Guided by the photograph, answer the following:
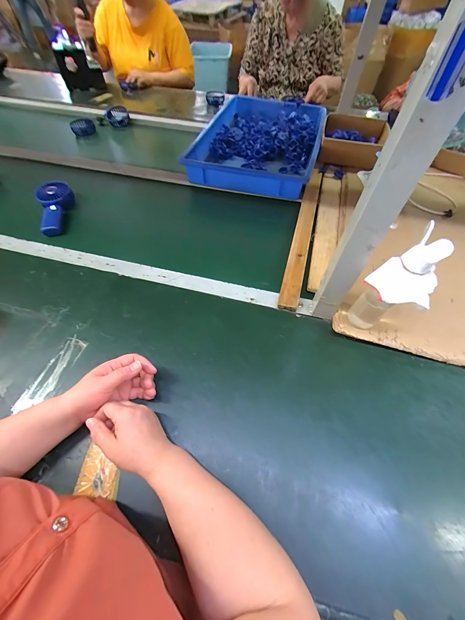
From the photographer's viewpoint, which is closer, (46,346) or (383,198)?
(383,198)

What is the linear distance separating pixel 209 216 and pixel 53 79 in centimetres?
134.3

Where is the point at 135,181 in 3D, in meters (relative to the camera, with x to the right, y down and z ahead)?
(-0.327, -0.434, 0.829)

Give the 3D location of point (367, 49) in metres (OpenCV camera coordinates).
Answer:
(0.407, -0.788, 0.745)

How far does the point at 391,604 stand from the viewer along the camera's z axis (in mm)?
276

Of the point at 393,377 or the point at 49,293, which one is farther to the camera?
the point at 49,293

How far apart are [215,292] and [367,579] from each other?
475mm

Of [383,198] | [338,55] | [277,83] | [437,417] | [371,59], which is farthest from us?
[277,83]

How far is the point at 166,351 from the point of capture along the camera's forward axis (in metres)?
0.460

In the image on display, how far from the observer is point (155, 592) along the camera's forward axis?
203 mm

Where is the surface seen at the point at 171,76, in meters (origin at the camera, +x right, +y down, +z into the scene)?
(-0.338, -1.287, 1.356)

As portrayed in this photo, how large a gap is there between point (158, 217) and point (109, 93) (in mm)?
843

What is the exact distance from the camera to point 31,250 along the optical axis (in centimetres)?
60.6

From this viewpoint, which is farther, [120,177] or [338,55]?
[338,55]

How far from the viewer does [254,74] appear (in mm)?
1311

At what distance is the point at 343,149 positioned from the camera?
78.3 cm

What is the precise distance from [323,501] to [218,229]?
2.774 ft

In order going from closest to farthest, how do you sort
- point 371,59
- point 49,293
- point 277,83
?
point 49,293, point 371,59, point 277,83

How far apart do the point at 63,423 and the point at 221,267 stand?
819 mm

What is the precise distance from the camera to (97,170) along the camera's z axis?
2.775 feet

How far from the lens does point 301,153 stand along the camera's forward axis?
2.766 ft

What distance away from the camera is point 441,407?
393mm

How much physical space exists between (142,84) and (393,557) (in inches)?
75.30
